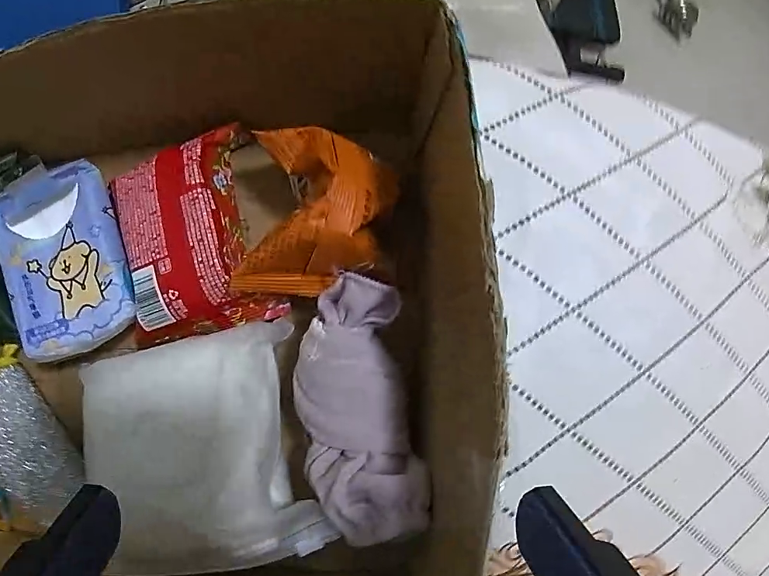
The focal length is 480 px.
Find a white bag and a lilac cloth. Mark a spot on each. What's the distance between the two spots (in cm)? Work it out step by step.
White bag: pixel (181, 438), depth ≈ 18.9 cm
Lilac cloth: pixel (359, 415), depth ≈ 19.6 cm
Difference across the image ≈ 7.4 cm
Depth difference = 19.6 − 18.9 = 0.7 cm
Total distance = √(difference across the image² + depth difference²) = √(7.4² + 0.7²) = 7.4 cm
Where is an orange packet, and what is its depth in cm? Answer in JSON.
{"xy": [320, 213], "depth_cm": 18.1}
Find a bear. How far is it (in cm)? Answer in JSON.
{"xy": [63, 260], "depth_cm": 22.2}
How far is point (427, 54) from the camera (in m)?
0.16
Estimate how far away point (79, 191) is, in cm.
22.0
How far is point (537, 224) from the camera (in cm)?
23.8
